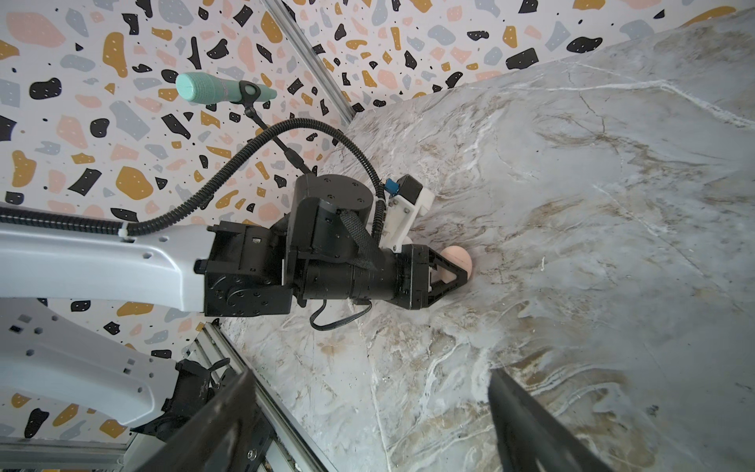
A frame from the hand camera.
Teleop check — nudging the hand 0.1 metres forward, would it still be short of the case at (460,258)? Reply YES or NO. YES
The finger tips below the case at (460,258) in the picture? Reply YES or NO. YES
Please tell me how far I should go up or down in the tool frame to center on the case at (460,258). 0.096 metres down
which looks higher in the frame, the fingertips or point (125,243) point (125,243)
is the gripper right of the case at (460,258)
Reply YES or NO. NO
